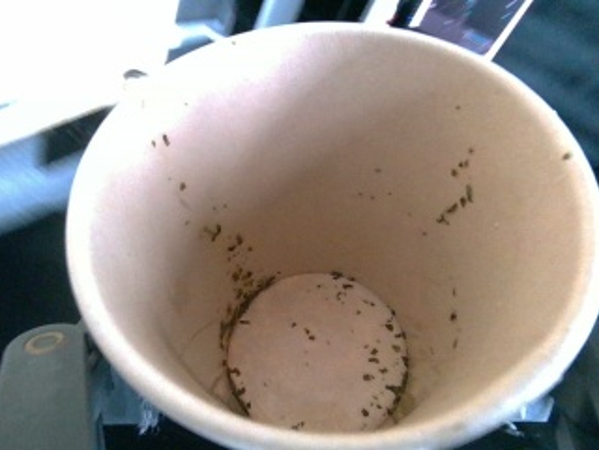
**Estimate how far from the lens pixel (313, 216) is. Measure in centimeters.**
Estimated at 15.8 centimeters.

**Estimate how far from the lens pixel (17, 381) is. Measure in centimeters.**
Estimated at 5.8 centimeters.

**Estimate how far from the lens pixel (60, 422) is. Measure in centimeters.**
Estimated at 5.2 centimeters.

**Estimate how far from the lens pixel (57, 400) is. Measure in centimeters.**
Estimated at 5.5 centimeters.

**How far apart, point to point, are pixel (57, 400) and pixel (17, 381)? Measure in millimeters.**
Somewhere around 8 millimeters.

